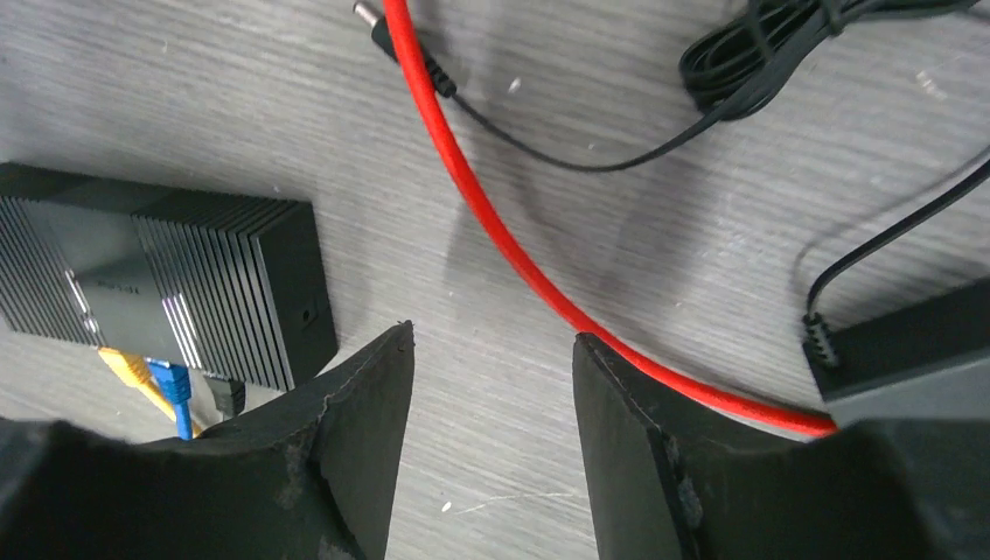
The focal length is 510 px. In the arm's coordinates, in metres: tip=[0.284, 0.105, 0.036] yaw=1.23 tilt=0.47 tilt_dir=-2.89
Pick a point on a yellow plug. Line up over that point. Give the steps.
Yellow plug: at (136, 382)
Spot straight below the gripper: (509, 297)
Offset right in the picture ≈ -0.174 m
Offset up in the picture ≈ -0.066 m
Picture right, in the arm's axes = (cos(yaw), sin(yaw)) = (cos(1.23), sin(1.23)) = (0.334, 0.942)
Picture up, in the arm's axes = (-sin(yaw), cos(yaw)) = (-0.942, 0.334)
Move = offset right · picture right + offset up · picture up = -0.174 · (0.334, 0.942) + (-0.066) · (-0.942, 0.334) = (0.004, -0.186) m
Goal = tip + move = (0.284, 0.105) + (0.004, -0.186) = (0.288, -0.081) m
Distance to move = √(0.004² + (-0.186)²) = 0.186 m
Lined up before moving (within 0.02 m)? 0.186 ≥ 0.02, so no
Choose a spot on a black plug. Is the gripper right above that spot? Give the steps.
Black plug: at (445, 86)
Spot straight below the gripper: (509, 297)
Offset right in the picture ≈ -0.017 m
Offset up in the picture ≈ 0.067 m
Picture right, in the arm's axes = (cos(yaw), sin(yaw)) = (cos(1.23), sin(1.23)) = (0.334, 0.942)
Picture up, in the arm's axes = (-sin(yaw), cos(yaw)) = (-0.942, 0.334)
Move = offset right · picture right + offset up · picture up = -0.017 · (0.334, 0.942) + 0.067 · (-0.942, 0.334) = (-0.069, 0.006) m
Goal = tip + move = (0.284, 0.105) + (-0.069, 0.006) = (0.215, 0.111) m
Distance to move = √((-0.069)² + 0.006²) = 0.069 m
Lined up (within 0.02 m)? 0.069 ≥ 0.02, so no
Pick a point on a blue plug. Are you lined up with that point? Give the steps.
Blue plug: at (169, 373)
Spot straight below the gripper: (509, 297)
Offset right in the picture ≈ -0.145 m
Offset up in the picture ≈ -0.051 m
Picture right, in the arm's axes = (cos(yaw), sin(yaw)) = (cos(1.23), sin(1.23)) = (0.334, 0.942)
Picture up, in the arm's axes = (-sin(yaw), cos(yaw)) = (-0.942, 0.334)
Move = offset right · picture right + offset up · picture up = -0.145 · (0.334, 0.942) + (-0.051) · (-0.942, 0.334) = (0.000, -0.154) m
Goal = tip + move = (0.284, 0.105) + (0.000, -0.154) = (0.284, -0.049) m
Distance to move = √(0.000² + (-0.154)²) = 0.154 m
Lined up (within 0.02 m)? 0.154 ≥ 0.02, so no
